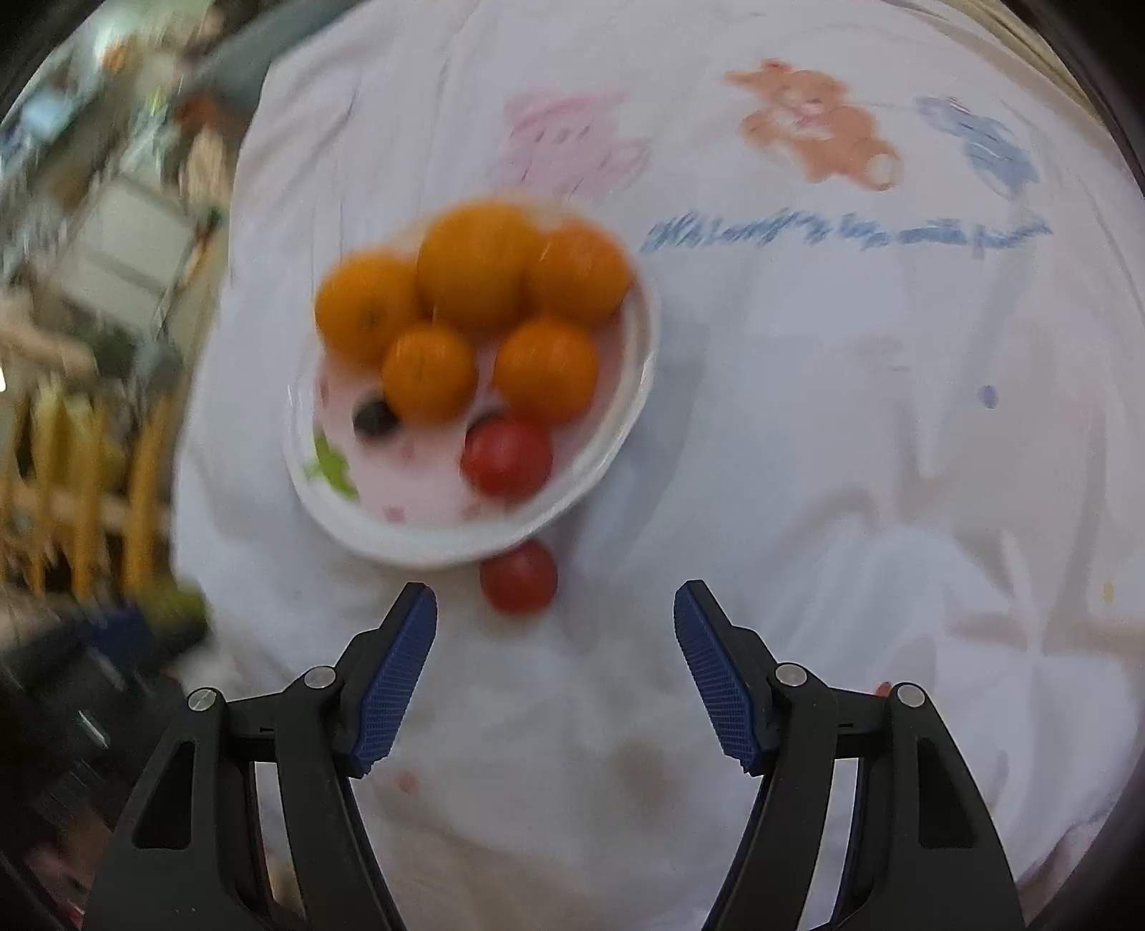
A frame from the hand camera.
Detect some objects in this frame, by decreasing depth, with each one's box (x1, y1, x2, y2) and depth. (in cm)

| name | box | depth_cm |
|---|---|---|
| orange citrus fruit | [381, 323, 478, 424] | 18.2 |
| orange citrus fruit | [314, 251, 424, 367] | 18.1 |
| orange citrus fruit | [416, 201, 541, 334] | 17.3 |
| white plate | [283, 255, 660, 569] | 16.7 |
| orange citrus fruit | [492, 318, 599, 423] | 16.6 |
| red cherry tomato | [479, 539, 557, 614] | 16.4 |
| red cherry tomato | [460, 416, 553, 501] | 16.2 |
| orange citrus fruit | [527, 221, 633, 327] | 16.0 |

